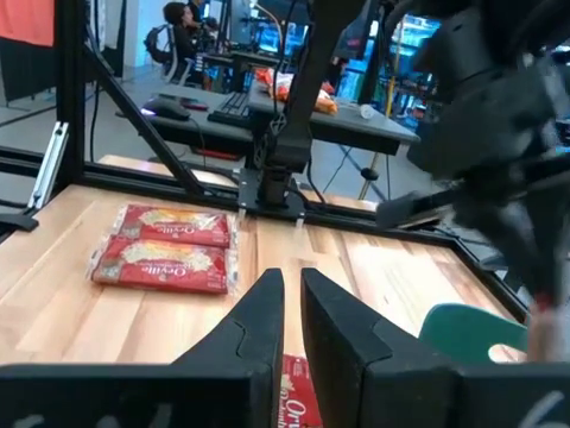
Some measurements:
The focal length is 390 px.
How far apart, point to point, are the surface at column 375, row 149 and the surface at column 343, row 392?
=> About 1.003 m
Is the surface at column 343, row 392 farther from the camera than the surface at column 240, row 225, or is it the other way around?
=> The surface at column 240, row 225
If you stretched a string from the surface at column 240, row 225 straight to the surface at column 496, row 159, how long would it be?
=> About 0.476 m
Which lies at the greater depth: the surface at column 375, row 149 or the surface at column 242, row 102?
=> The surface at column 242, row 102
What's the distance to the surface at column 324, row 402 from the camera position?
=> About 0.083 m
